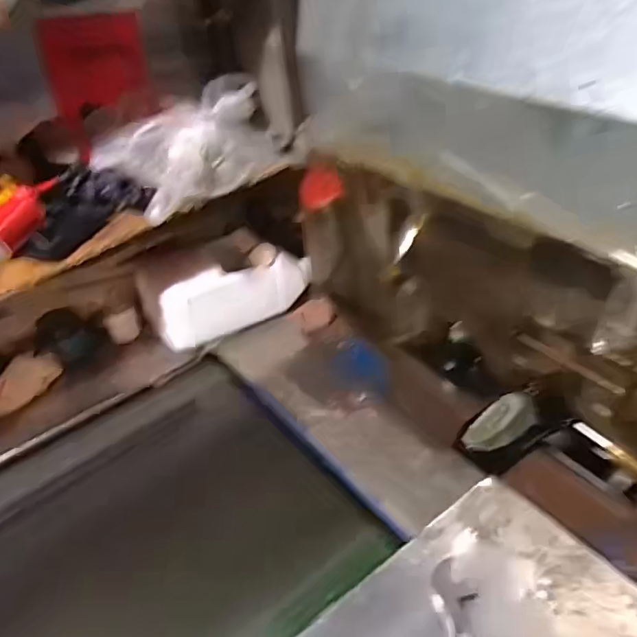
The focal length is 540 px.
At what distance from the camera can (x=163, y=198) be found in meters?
0.709

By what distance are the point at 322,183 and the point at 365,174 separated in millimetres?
94

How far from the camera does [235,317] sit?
3.110 feet

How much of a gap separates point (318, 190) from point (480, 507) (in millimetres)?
522

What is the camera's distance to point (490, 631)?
540 mm

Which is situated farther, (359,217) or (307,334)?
(307,334)

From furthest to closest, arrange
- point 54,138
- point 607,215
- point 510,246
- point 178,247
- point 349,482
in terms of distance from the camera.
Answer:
point 178,247
point 54,138
point 349,482
point 510,246
point 607,215

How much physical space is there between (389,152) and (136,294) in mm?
543

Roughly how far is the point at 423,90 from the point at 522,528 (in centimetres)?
50.9

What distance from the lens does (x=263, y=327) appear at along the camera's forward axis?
3.273 ft

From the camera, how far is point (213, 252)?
109.1 cm

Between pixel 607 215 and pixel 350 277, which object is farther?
pixel 350 277

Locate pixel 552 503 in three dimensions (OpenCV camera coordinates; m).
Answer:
(0.326, 0.258, 0.756)

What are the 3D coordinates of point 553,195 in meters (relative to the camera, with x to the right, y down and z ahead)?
(0.246, -0.129, 0.567)

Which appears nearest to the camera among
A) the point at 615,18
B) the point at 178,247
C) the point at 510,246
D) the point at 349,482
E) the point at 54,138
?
the point at 615,18

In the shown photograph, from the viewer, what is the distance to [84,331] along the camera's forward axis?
3.182 ft

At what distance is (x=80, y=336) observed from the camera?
966 millimetres

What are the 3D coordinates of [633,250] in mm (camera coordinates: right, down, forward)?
(299, -65, 513)

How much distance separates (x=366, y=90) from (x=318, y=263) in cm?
35.0

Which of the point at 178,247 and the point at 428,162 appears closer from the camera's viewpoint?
the point at 428,162

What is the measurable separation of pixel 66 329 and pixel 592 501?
0.879 m

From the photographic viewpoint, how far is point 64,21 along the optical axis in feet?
2.461

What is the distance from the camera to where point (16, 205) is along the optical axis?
704 mm
